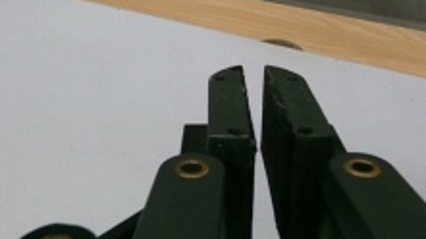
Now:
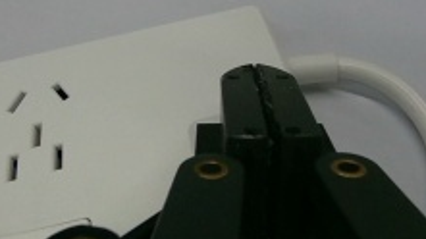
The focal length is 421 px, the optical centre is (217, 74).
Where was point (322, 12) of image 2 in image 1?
hidden
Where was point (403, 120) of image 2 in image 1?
out of view
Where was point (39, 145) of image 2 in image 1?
out of view
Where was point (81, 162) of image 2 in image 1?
out of view
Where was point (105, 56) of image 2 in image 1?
out of view
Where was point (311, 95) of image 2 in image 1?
out of view
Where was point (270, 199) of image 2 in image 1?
on the gripper
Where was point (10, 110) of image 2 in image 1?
out of view
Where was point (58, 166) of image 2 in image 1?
out of view
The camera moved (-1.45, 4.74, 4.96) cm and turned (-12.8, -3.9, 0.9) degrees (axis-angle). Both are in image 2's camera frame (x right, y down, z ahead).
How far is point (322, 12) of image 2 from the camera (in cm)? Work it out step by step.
Match in image 1: hidden, so can't triangulate
Depth ≈ 17.5 cm
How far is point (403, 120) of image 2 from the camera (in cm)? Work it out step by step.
Match in image 1: out of view, so can't triangulate
Depth ≈ 13.9 cm
